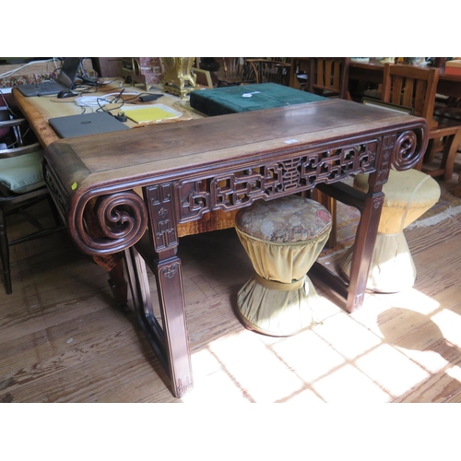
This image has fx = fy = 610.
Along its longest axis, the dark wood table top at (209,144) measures 4 ft.
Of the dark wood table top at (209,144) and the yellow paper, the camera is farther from the yellow paper.
